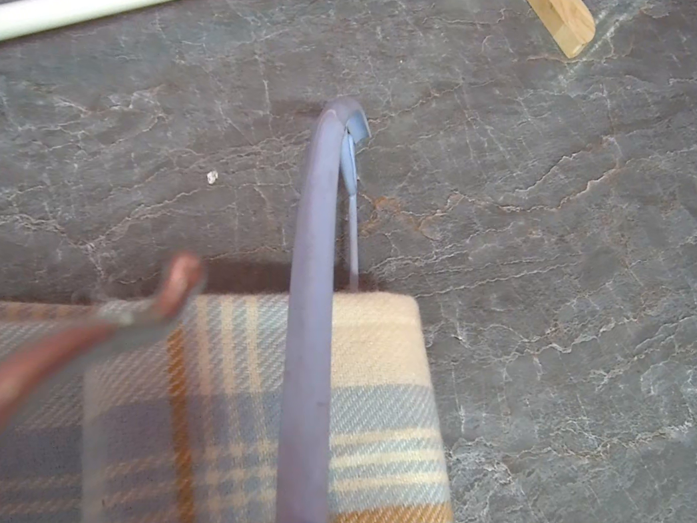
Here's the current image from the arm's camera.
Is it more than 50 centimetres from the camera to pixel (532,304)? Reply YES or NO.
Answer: NO
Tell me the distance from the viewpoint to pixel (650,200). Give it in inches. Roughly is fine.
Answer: Roughly 13 inches
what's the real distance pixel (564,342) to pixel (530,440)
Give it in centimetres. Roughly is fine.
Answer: Roughly 6 centimetres
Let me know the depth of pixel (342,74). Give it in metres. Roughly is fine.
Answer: Roughly 0.29 metres
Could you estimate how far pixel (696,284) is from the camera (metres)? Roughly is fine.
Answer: Roughly 0.31 metres
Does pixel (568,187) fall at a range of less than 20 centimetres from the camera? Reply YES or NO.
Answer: NO
